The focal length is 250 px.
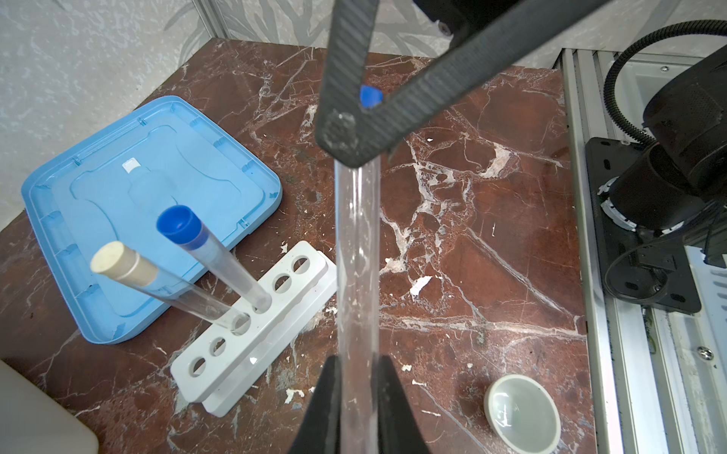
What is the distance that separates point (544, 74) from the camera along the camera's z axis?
1.365ft

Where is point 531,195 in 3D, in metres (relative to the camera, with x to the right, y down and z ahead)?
(0.202, -0.034, 0.306)

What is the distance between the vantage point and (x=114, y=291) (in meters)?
0.282

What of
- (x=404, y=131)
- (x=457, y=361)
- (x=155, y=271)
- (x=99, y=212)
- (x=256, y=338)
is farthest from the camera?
(x=99, y=212)

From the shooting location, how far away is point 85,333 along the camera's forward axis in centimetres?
25.0

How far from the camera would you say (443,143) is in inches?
14.18

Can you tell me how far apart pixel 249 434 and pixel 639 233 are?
411 millimetres

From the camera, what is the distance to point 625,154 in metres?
0.311

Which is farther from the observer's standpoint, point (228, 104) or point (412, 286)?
point (228, 104)

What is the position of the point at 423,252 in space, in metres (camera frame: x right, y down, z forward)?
(0.067, 0.028, 0.282)

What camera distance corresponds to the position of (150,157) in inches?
15.15

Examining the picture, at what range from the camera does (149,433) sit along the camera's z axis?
0.724ft

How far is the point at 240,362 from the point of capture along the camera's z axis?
20.7 cm

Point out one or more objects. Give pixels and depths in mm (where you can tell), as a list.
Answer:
- white-capped tube [129, 269]: 121 mm
- blue-capped tube [220, 263]: 150 mm
- rack [256, 333]: 206 mm
- clear test tube [356, 256]

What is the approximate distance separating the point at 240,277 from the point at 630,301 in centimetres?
33.3

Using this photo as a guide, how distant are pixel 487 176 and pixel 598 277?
0.150 m

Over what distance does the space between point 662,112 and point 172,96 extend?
62.6cm

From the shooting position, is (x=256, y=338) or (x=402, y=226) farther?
(x=402, y=226)
